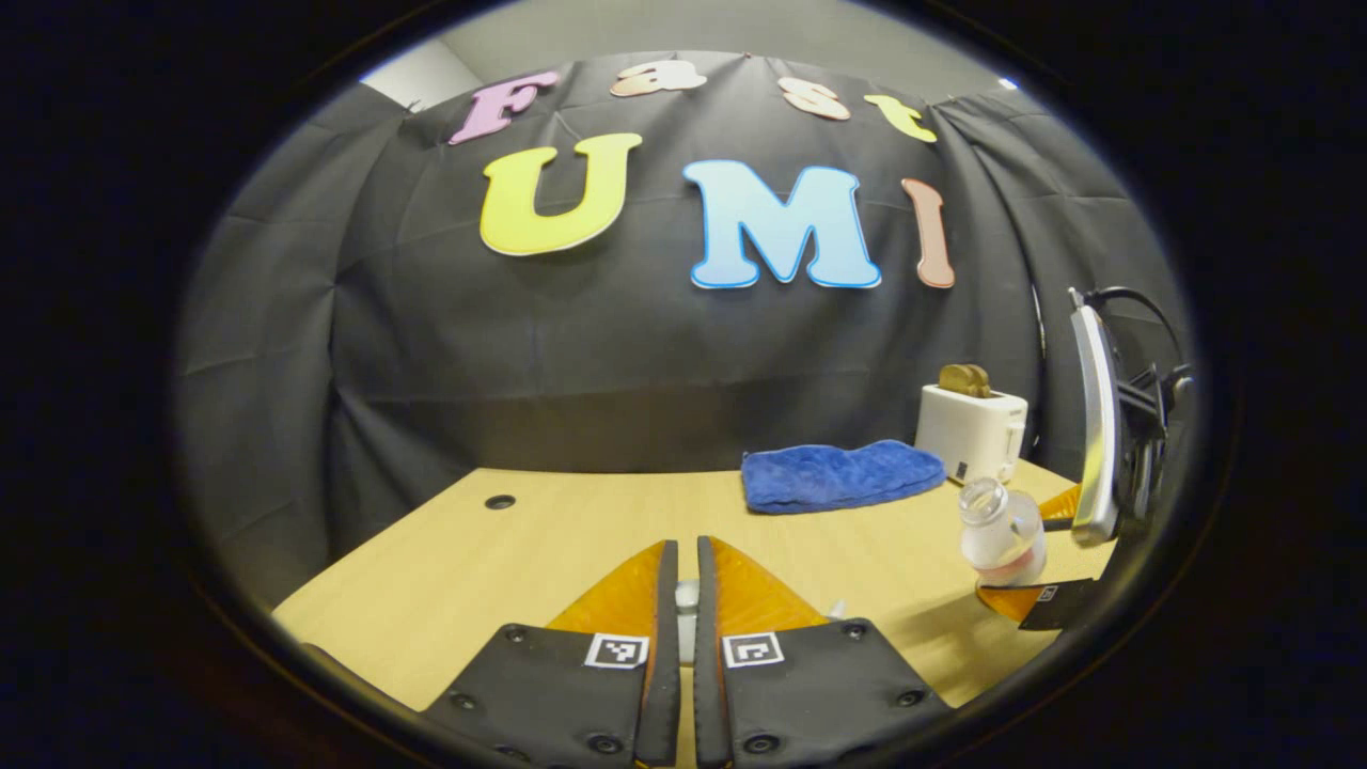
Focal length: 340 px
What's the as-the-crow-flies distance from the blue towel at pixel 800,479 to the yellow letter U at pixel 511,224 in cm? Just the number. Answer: 75.3
